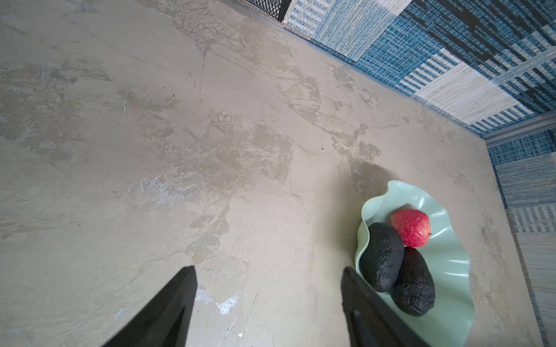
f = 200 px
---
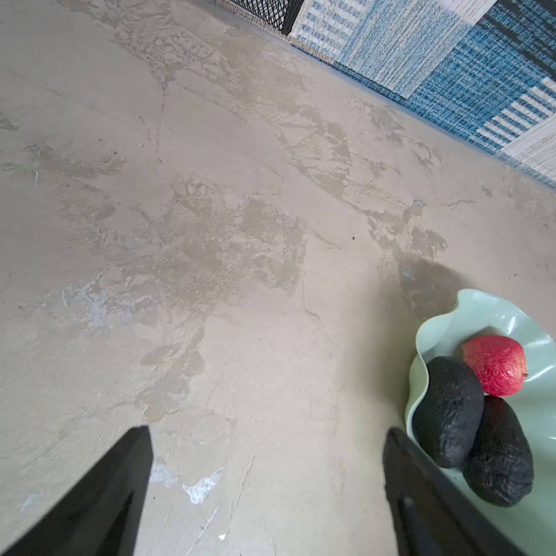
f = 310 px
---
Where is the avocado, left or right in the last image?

right

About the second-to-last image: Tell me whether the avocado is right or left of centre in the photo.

right

